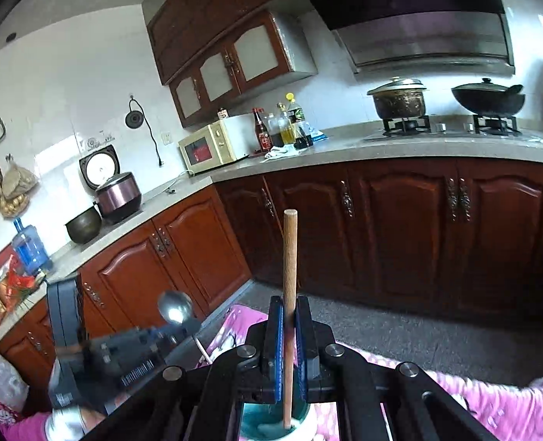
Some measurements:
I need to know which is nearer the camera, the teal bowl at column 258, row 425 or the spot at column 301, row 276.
the teal bowl at column 258, row 425
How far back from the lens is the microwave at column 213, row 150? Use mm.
~1483 mm
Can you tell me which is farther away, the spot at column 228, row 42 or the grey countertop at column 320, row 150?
the spot at column 228, row 42
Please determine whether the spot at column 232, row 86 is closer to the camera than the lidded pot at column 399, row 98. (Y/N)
N
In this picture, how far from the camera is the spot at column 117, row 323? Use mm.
~919 mm
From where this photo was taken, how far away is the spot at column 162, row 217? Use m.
~1.132 m
